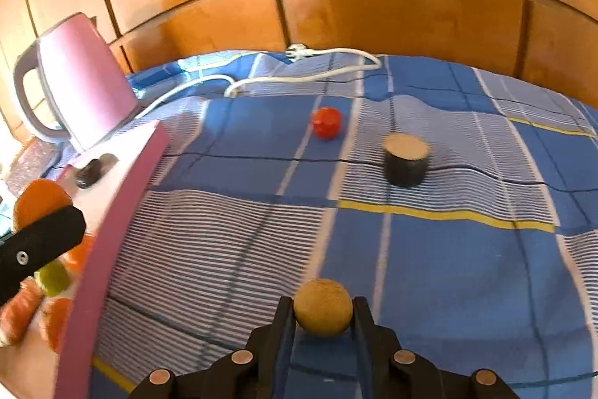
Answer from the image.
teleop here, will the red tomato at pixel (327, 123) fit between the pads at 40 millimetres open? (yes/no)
yes

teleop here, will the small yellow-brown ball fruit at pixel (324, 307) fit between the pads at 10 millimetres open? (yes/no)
no

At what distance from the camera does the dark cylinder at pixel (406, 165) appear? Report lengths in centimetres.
17.2 centimetres

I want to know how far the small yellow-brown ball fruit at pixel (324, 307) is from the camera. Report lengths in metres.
0.104 metres

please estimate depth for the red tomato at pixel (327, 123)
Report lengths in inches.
8.6 inches

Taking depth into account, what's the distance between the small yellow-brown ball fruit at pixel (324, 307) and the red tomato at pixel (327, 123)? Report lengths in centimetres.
16.7 centimetres

